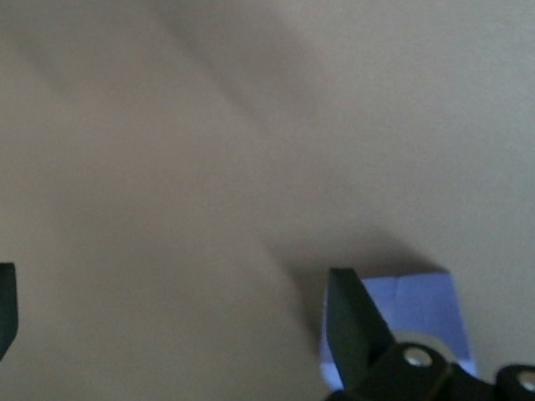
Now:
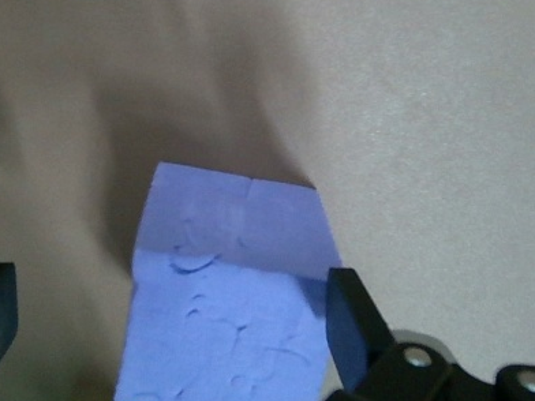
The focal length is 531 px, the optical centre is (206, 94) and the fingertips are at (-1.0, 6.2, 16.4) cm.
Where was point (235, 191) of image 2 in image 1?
[386, 293]
